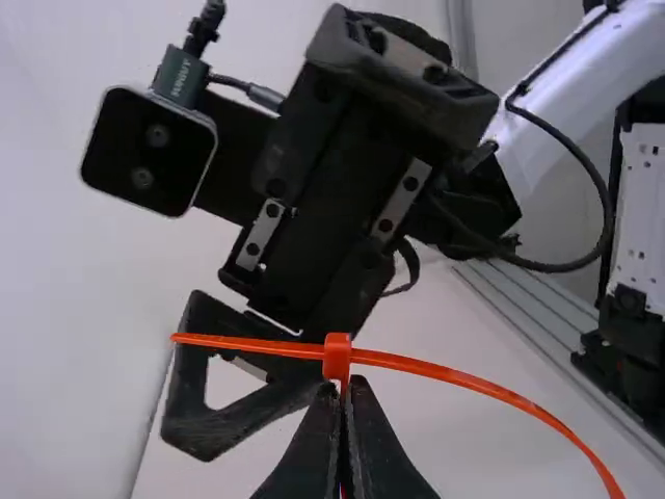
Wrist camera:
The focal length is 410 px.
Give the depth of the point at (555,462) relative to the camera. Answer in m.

~0.49 m

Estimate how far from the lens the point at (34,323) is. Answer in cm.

~55 cm

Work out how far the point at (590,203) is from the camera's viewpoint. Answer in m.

~1.06 m

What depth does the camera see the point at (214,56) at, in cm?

~76 cm

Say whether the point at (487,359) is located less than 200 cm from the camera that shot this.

yes

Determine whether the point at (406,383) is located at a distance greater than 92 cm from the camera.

no

